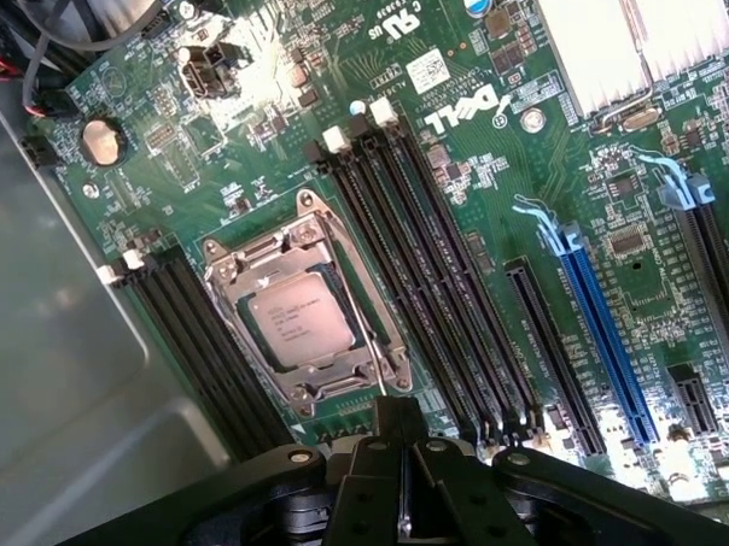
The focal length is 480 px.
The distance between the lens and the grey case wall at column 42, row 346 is 20 cm.
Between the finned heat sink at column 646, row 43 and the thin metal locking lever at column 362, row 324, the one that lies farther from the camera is the thin metal locking lever.
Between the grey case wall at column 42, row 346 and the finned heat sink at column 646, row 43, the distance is 25 cm.
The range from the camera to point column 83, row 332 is 22 cm.
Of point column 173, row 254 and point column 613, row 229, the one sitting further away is point column 173, row 254.
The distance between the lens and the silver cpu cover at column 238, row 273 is 22 cm.
